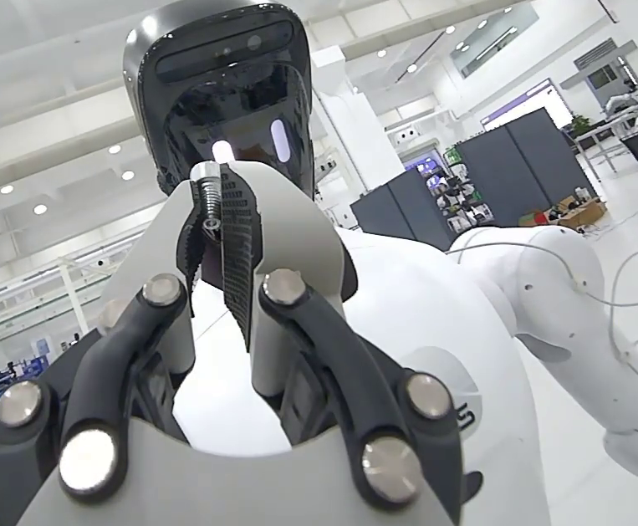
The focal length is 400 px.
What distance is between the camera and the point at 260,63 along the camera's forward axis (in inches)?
11.28

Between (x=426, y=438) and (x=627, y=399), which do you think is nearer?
(x=426, y=438)

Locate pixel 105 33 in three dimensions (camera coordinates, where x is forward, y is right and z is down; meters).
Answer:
(3.483, -2.189, -2.305)

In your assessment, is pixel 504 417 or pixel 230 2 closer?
pixel 230 2

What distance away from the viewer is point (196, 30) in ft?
0.828

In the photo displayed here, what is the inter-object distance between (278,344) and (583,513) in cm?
206.7

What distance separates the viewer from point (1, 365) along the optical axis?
5.234 meters

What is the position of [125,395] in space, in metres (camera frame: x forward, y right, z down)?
(0.068, -0.034, 0.023)

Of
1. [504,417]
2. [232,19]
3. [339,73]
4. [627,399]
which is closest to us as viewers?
[232,19]

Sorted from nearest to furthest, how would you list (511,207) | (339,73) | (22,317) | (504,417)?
(504,417) < (511,207) < (339,73) < (22,317)

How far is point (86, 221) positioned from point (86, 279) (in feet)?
2.927

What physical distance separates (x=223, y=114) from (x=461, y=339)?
242mm

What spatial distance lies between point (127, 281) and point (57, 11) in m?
4.529

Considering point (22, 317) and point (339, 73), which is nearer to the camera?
point (339, 73)

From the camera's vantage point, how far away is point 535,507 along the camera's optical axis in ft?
1.108

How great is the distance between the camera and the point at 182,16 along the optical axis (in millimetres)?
257

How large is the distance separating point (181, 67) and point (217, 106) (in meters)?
0.039

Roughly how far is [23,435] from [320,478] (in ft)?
0.159

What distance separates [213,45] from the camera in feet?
0.860

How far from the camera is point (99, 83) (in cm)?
405.2

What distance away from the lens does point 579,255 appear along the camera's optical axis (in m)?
0.413

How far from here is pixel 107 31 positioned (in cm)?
347.0

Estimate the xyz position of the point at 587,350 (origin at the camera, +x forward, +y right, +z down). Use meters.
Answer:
(0.446, 0.258, 0.085)
